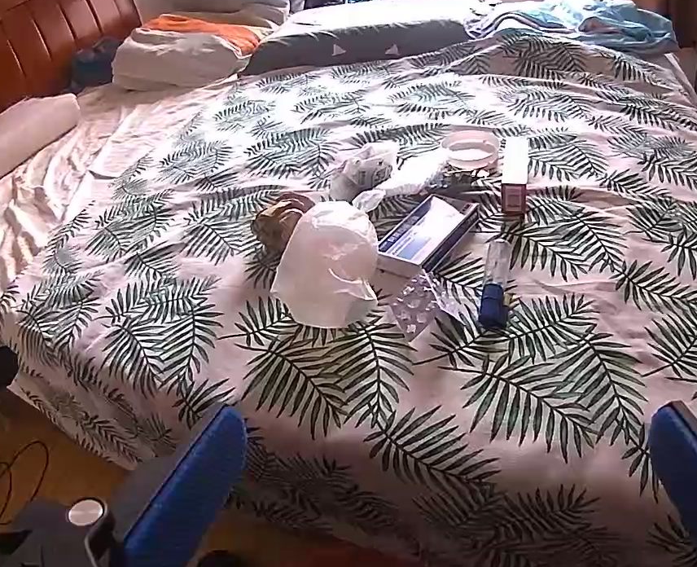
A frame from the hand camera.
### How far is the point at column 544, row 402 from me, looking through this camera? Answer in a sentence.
The point at column 544, row 402 is at a depth of 392 millimetres.

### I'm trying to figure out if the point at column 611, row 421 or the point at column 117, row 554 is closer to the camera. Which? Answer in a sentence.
Of the point at column 611, row 421 and the point at column 117, row 554, the one in front from the camera's view is the point at column 117, row 554.

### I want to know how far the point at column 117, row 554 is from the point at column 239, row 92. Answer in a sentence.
From the point at column 117, row 554 to the point at column 239, row 92 it is 1275 millimetres.

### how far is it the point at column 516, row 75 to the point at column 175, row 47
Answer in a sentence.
The actual distance between the point at column 516, row 75 and the point at column 175, row 47 is close to 1019 millimetres.

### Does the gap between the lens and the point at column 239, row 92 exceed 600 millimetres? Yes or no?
yes

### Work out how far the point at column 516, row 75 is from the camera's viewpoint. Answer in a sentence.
The point at column 516, row 75 has a depth from the camera of 947 millimetres.

